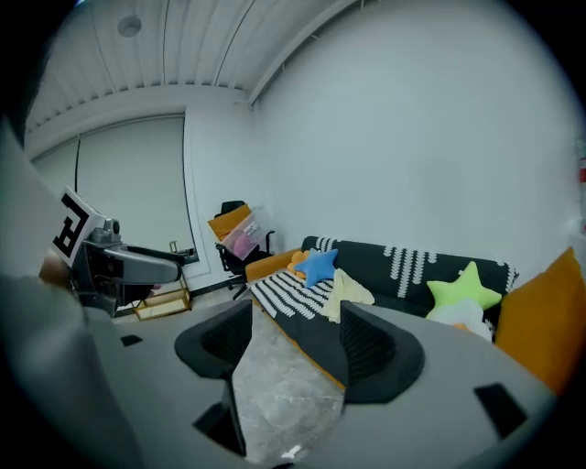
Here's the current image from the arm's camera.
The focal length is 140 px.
| blue star cushion pixel | x=320, y=267 |
| pixel of the black striped sofa | x=412, y=267 |
| pale yellow cloth position in the image | x=350, y=292 |
